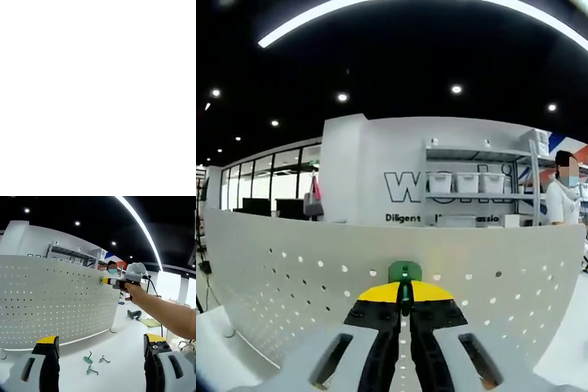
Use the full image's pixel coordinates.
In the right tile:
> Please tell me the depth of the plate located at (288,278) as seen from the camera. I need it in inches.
6.0 in
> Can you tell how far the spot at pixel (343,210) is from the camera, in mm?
2454 mm
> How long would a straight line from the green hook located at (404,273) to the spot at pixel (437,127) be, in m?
2.778 m
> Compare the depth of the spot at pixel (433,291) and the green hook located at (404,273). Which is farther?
the green hook located at (404,273)
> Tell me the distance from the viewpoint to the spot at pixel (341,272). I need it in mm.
137 mm
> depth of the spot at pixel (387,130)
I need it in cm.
269.1 cm
